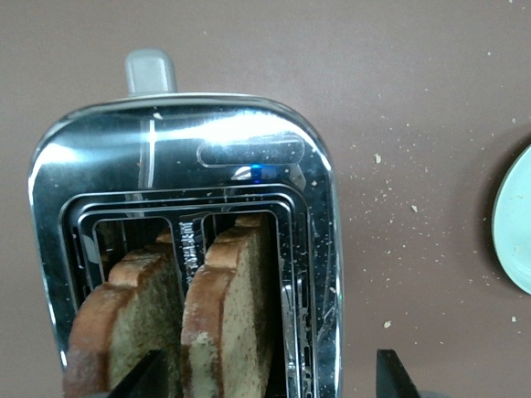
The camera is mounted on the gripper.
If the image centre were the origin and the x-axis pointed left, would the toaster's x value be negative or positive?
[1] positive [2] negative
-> [1] positive
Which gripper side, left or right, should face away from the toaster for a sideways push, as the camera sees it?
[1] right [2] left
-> [1] right
